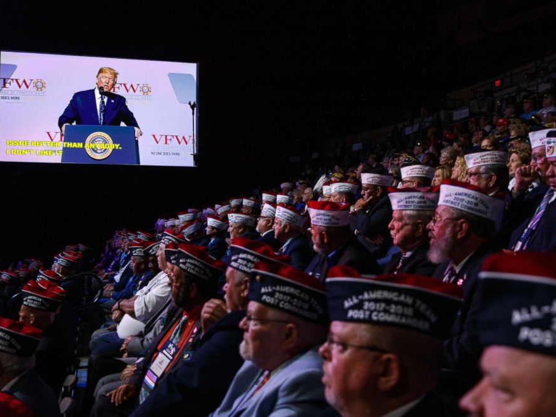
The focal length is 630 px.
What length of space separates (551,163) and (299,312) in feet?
5.16

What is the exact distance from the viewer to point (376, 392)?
156cm

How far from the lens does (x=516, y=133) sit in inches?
212

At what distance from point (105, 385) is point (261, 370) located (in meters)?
1.97

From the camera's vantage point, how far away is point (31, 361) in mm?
3520

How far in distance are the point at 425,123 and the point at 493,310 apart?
12.7 metres

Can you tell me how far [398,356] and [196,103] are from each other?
12935mm

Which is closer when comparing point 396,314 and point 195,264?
point 396,314

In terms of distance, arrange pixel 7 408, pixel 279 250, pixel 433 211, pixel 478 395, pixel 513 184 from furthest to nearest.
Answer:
pixel 279 250 → pixel 513 184 → pixel 433 211 → pixel 7 408 → pixel 478 395

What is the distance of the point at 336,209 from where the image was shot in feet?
13.5

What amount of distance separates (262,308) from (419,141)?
8.73 m

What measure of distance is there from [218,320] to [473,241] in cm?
123

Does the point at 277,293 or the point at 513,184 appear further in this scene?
the point at 513,184

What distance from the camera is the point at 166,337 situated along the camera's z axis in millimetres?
3904

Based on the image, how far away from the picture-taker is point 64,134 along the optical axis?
13475 mm

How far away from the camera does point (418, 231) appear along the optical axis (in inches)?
139

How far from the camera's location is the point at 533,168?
4.24 metres

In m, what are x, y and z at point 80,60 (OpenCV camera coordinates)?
(-4.28, -3.21, 13.60)

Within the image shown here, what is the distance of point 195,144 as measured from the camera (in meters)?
14.0

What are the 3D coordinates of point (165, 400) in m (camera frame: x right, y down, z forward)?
(-0.49, 0.83, 2.72)

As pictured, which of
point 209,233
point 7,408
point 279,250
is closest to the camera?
point 7,408

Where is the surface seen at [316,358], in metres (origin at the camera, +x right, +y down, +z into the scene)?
(0.13, 0.52, 2.20)

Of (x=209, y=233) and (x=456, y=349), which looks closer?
(x=456, y=349)
